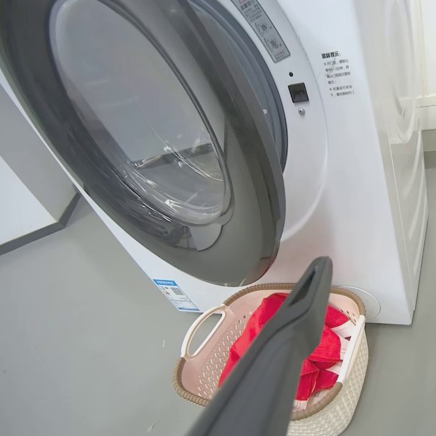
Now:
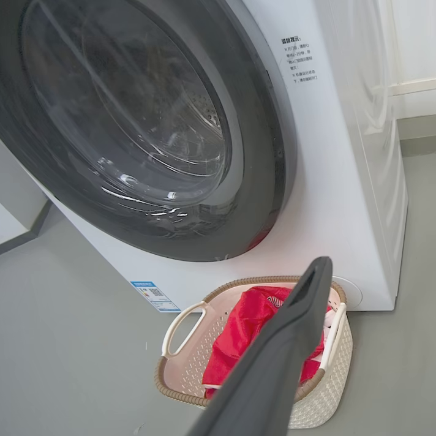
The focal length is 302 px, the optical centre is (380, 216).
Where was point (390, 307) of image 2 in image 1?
[408, 321]
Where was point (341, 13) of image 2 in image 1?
[378, 29]
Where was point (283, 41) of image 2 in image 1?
[322, 55]
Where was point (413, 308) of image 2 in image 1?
[430, 324]
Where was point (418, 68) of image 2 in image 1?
out of view
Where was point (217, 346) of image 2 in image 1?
[234, 349]
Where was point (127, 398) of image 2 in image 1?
[142, 394]
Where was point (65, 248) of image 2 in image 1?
[90, 241]
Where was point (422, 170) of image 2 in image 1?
out of view
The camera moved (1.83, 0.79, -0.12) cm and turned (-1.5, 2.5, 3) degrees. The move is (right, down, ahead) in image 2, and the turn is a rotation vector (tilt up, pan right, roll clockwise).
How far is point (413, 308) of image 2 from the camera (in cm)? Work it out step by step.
Same point in image 1: (430, 324)
Lens distortion: small
Without the rotation = (430, 324) rotated by (1.5, -2.5, -3) degrees = (421, 312)
Disparity in x = 421 - 413 = 8 px, too small to triangulate
Depth ≈ 61.4 cm
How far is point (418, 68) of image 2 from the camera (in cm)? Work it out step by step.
Same point in image 1: out of view, so can't triangulate
Depth ≈ 116.4 cm
